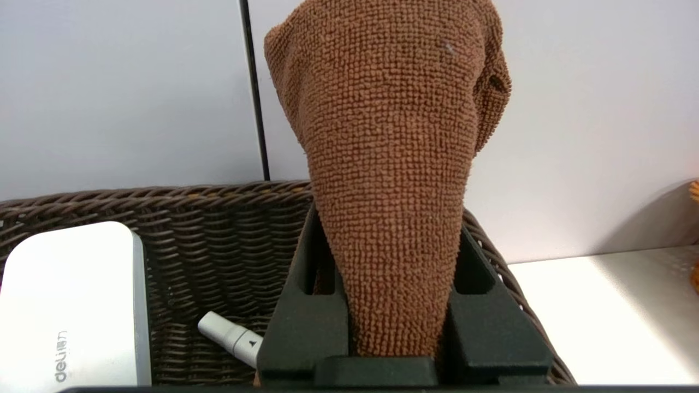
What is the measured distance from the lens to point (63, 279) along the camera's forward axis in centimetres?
17.4

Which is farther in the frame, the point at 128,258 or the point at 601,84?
the point at 601,84

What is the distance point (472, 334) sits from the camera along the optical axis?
6.9 cm

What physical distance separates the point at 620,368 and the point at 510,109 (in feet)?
0.65

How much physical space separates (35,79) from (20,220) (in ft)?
0.27

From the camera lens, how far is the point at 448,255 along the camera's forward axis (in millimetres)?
69

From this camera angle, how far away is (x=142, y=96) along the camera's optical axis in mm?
179

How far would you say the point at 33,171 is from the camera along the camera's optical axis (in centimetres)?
19.4

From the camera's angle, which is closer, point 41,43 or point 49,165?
point 41,43

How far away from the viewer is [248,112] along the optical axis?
7.62 inches

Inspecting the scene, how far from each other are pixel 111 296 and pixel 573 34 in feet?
0.93

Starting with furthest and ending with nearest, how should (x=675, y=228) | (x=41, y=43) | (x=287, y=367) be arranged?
(x=675, y=228) > (x=41, y=43) > (x=287, y=367)

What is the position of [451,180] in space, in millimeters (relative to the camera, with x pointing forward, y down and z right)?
(66, -3, 19)

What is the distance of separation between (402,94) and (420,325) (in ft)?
0.14

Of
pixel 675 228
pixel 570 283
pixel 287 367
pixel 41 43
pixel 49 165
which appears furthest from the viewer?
pixel 675 228

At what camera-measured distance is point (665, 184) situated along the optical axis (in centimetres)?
28.6

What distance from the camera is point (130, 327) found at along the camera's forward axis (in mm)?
170

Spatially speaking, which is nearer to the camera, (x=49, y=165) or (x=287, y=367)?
(x=287, y=367)

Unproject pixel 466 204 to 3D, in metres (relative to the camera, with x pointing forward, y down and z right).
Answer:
(0.262, 0.005, 0.087)

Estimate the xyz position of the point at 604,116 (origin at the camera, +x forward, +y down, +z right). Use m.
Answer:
(0.233, -0.055, 0.171)

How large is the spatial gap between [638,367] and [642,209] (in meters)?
0.13

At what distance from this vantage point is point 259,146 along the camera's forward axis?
20.7 centimetres

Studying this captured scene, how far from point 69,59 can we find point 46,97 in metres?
0.03
